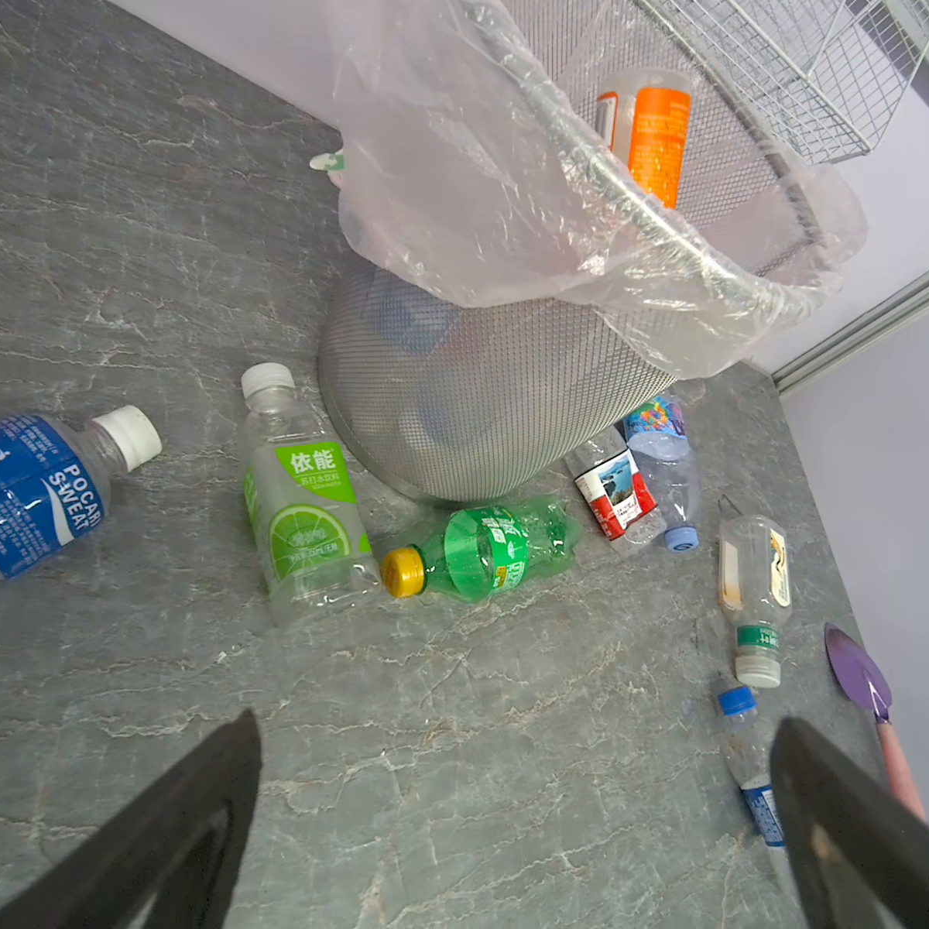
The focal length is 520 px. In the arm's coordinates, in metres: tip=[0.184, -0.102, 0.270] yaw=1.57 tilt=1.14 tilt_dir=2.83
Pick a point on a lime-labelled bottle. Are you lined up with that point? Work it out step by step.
Lime-labelled bottle: pixel (307, 506)
Spot straight below the gripper: (226, 800)
Offset right in the image: about -0.002 m
Offset up in the image: about 0.137 m
Image right, in the arm's axes = (cos(yaw), sin(yaw)) = (cos(1.57), sin(1.57)) = (0.001, 1.000)
Image up, in the arm's axes = (-sin(yaw), cos(yaw)) = (-1.000, 0.001)
Move = offset right * image right + offset up * image up = -0.002 * (0.001, 1.000) + 0.137 * (-1.000, 0.001) = (-0.137, -0.002) m
Target = tip + move = (0.184, -0.102) + (-0.137, -0.002) = (0.047, -0.104) m
Distance to move = sqrt((-0.137)^2 + (-0.002)^2) = 0.137 m
Lined up (within 0.02 m)? 0.137 >= 0.02, so no
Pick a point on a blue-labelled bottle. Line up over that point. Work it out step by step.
Blue-labelled bottle: pixel (5, 498)
Spot straight below the gripper: (226, 800)
Offset right in the image: about -0.129 m
Offset up in the image: about 0.103 m
Image right, in the arm's axes = (cos(yaw), sin(yaw)) = (cos(1.57), sin(1.57)) = (0.001, 1.000)
Image up, in the arm's axes = (-sin(yaw), cos(yaw)) = (-1.000, 0.001)
Move = offset right * image right + offset up * image up = -0.129 * (0.001, 1.000) + 0.103 * (-1.000, 0.001) = (-0.103, -0.129) m
Target = tip + move = (0.184, -0.102) + (-0.103, -0.129) = (0.081, -0.231) m
Distance to move = sqrt((-0.103)^2 + (-0.129)^2) = 0.165 m
Lined up before moving (within 0.02 m)? 0.165 >= 0.02, so no
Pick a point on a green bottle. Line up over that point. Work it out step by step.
Green bottle: pixel (488, 551)
Spot straight below the gripper: (226, 800)
Offset right in the image: about 0.121 m
Offset up in the image: about 0.138 m
Image right, in the arm's axes = (cos(yaw), sin(yaw)) = (cos(1.57), sin(1.57)) = (0.001, 1.000)
Image up, in the arm's axes = (-sin(yaw), cos(yaw)) = (-1.000, 0.001)
Move = offset right * image right + offset up * image up = 0.121 * (0.001, 1.000) + 0.138 * (-1.000, 0.001) = (-0.138, 0.121) m
Target = tip + move = (0.184, -0.102) + (-0.138, 0.121) = (0.046, 0.019) m
Distance to move = sqrt((-0.138)^2 + 0.121^2) = 0.184 m
Lined up before moving (within 0.02 m)? 0.184 >= 0.02, so no
